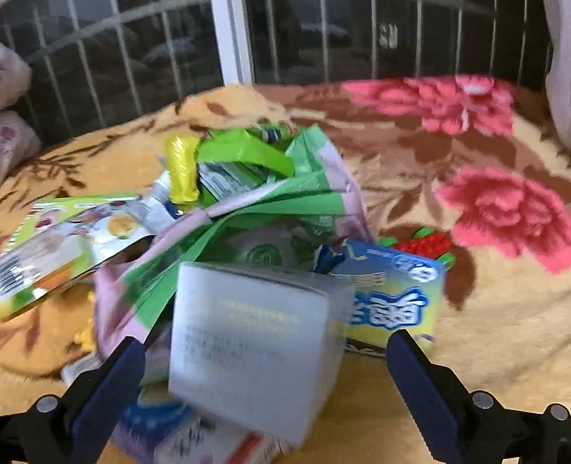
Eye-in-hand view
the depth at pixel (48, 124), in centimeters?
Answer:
62.4 cm
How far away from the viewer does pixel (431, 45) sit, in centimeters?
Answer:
57.0 cm
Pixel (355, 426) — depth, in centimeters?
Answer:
13.7 cm
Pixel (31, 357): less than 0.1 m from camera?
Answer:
no
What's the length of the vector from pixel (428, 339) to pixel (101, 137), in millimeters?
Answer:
574 mm
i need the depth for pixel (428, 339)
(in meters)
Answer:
0.141 m
